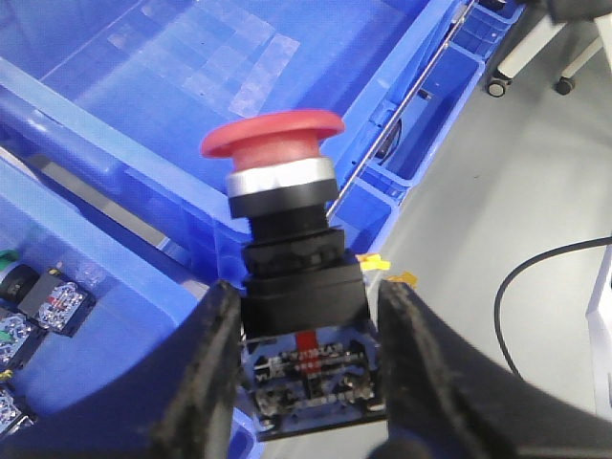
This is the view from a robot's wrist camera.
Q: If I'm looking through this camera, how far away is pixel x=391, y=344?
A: Approx. 0.109 m.
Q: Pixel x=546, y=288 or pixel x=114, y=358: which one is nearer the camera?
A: Pixel x=114, y=358.
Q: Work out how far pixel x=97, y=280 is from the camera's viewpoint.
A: Approx. 0.298 m.
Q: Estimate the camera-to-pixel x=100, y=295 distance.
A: Approx. 0.354 m.
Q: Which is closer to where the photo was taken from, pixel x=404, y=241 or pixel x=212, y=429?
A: Pixel x=212, y=429.
